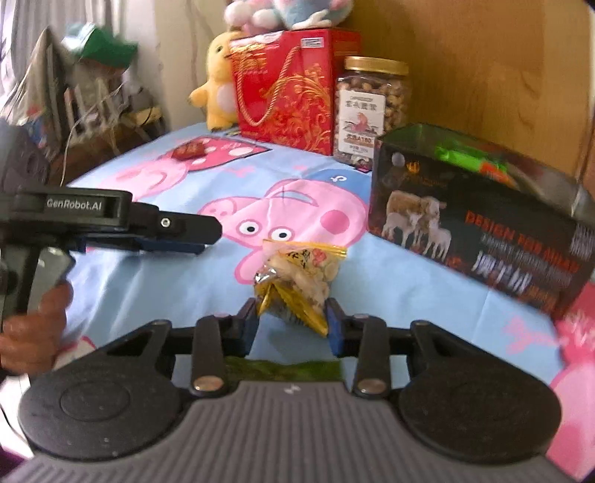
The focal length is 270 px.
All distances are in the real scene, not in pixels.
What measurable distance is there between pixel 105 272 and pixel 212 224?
13.5cm

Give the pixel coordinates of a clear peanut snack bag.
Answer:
(301, 276)

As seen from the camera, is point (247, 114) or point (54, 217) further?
point (247, 114)

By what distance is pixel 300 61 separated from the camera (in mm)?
339

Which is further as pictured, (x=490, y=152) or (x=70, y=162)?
(x=70, y=162)

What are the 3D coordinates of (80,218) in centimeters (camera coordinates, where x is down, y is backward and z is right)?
(-1.0, -10.8, -10.3)

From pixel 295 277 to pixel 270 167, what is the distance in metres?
0.250

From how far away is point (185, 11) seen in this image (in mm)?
529

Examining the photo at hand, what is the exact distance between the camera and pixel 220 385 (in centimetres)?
5.6

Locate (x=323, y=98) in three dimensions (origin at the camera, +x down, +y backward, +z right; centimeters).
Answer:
(-19.6, -35.3, 4.7)

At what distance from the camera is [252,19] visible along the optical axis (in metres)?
0.346

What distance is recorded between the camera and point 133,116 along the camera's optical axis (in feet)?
1.983

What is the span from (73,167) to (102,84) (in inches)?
9.99

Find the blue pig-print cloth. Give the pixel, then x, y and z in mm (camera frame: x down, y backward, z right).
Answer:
[166,297], at (44, -188, -91)

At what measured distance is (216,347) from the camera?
0.239 feet

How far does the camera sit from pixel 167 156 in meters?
0.444

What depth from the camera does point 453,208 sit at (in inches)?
6.70

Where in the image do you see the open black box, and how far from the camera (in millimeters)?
[480,219], 158 millimeters

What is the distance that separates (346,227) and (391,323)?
0.346 ft

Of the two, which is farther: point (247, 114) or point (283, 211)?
point (247, 114)
